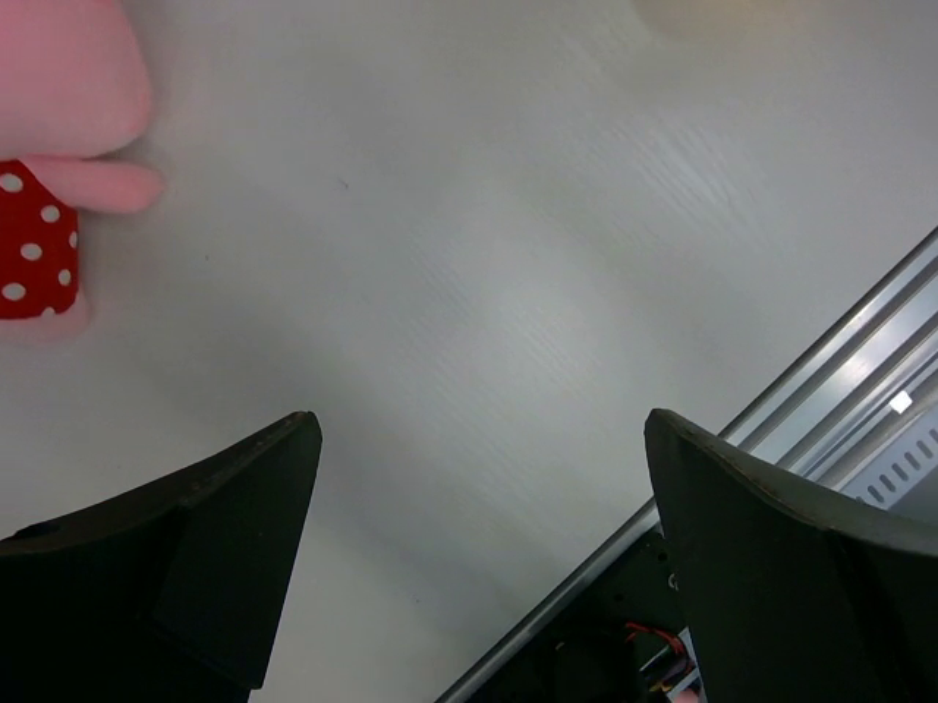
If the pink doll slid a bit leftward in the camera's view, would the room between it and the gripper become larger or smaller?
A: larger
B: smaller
A: larger
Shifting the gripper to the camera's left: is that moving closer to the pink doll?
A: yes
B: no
A: yes
